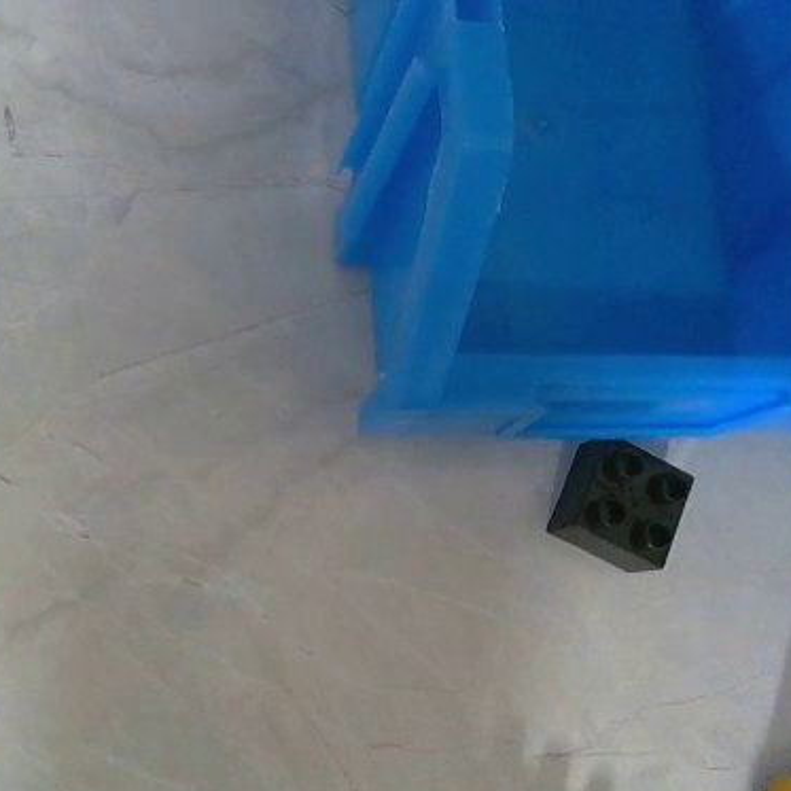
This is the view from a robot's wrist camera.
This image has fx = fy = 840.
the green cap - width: not found
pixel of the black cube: <622, 503>
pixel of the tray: <450, 234>
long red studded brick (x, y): long red studded brick not visible
